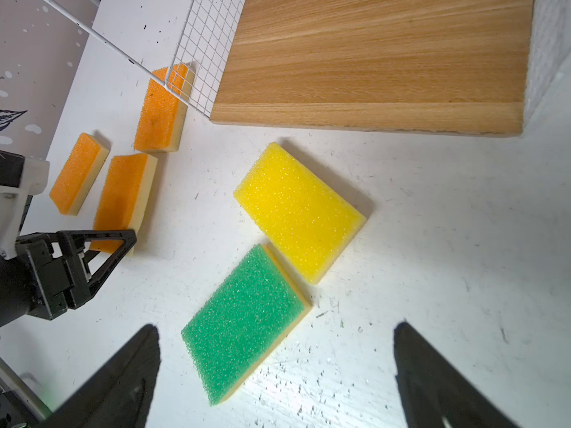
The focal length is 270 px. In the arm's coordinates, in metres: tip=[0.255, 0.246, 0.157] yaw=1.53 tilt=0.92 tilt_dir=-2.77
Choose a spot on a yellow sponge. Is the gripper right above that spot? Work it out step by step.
Yellow sponge: pixel (308, 222)
Going straight down, the gripper lands at: (360, 307)
Offset right in the picture: about -0.033 m
Offset up in the picture: about 0.064 m
Picture right, in the arm's axes = (cos(yaw), sin(yaw)) = (cos(1.53), sin(1.53)) = (0.041, 0.999)
Picture up, in the arm's axes = (-sin(yaw), cos(yaw)) = (-0.999, 0.041)
Move = offset right * picture right + offset up * picture up = -0.033 * (0.041, 0.999) + 0.064 * (-0.999, 0.041) = (-0.065, -0.030) m
Goal = tip + move = (0.255, 0.246) + (-0.065, -0.030) = (0.190, 0.216) m
Length of the move = sqrt((-0.065)^2 + (-0.030)^2) = 0.072 m
Lined up (within 0.02 m)? 0.072 >= 0.02, so no
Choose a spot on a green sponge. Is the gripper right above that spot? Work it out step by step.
Green sponge: pixel (249, 315)
Going straight down, the gripper lands at: (360, 307)
Offset right in the picture: about -0.091 m
Offset up in the picture: about -0.007 m
Picture right, in the arm's axes = (cos(yaw), sin(yaw)) = (cos(1.53), sin(1.53)) = (0.041, 0.999)
Picture up, in the arm's axes = (-sin(yaw), cos(yaw)) = (-0.999, 0.041)
Move = offset right * picture right + offset up * picture up = -0.091 * (0.041, 0.999) + (-0.007) * (-0.999, 0.041) = (0.003, -0.091) m
Goal = tip + move = (0.255, 0.246) + (0.003, -0.091) = (0.258, 0.155) m
Length of the move = sqrt(0.003^2 + (-0.091)^2) = 0.091 m
Lined up (within 0.02 m)? 0.091 >= 0.02, so no
